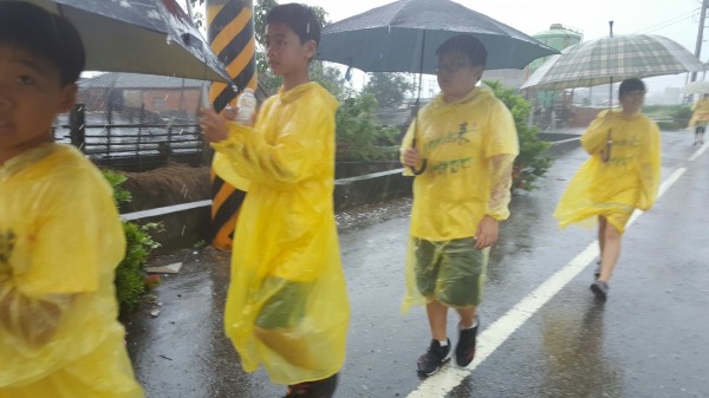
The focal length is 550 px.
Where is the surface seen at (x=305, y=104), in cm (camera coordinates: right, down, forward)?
(-20, -38, 221)

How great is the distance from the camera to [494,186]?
290cm

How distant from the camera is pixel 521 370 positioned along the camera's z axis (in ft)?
10.7

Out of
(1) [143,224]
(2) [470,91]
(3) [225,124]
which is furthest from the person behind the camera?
(1) [143,224]

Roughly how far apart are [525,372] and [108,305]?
2.52m

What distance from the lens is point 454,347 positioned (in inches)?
139

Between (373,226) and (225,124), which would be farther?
(373,226)

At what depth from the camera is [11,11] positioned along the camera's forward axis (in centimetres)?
131

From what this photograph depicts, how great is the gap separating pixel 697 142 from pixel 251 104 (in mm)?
19836

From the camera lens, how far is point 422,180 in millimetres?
3104

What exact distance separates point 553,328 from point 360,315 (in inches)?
53.3

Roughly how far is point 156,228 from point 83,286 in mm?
3886

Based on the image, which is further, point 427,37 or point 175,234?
point 175,234

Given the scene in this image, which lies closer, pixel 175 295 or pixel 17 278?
pixel 17 278

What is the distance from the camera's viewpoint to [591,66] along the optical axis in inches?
183

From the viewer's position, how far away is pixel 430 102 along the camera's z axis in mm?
3154

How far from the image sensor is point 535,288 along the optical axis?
4719 mm

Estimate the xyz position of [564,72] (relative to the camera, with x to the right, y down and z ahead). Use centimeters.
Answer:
(182, -110, 482)

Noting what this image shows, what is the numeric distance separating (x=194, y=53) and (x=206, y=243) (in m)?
4.31

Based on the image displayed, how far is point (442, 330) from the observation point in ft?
10.5

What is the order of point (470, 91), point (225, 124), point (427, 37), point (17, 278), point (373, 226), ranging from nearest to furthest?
1. point (17, 278)
2. point (225, 124)
3. point (470, 91)
4. point (427, 37)
5. point (373, 226)

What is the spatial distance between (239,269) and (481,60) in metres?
1.69

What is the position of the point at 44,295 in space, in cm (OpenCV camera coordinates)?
(-71, 22, 128)
